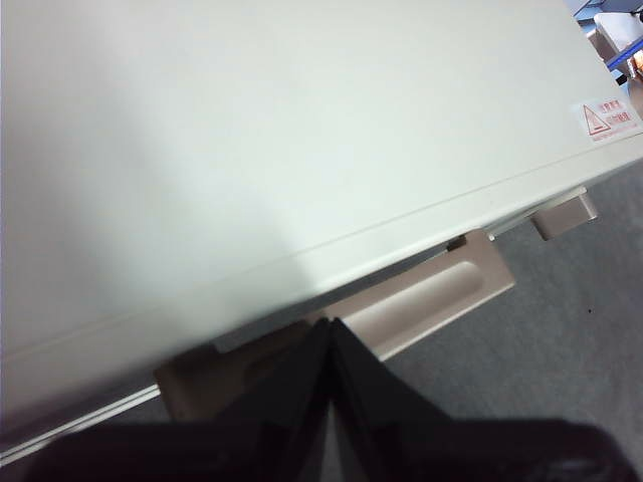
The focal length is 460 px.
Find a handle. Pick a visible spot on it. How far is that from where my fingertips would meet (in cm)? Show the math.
Where the fingertips would meet: at (332, 351), depth ~ 12.3 cm
Handle: at (421, 301), depth ~ 16.9 cm
Ahead = object depth - fingertip depth = 16.9 - 12.3 = 4.6 cm
Right of the fingertips ~ 3.3 cm
Down from the fingertips ~ -0.7 cm
Straight-line distance = sqrt(ahead**2 + right**2 + down**2) = sqrt(4.6**2 + 3.3**2 + (-0.7)**2) = 5.7 cm
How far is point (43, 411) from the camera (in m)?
0.105
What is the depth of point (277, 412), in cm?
8.1
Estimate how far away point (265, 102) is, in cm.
15.4
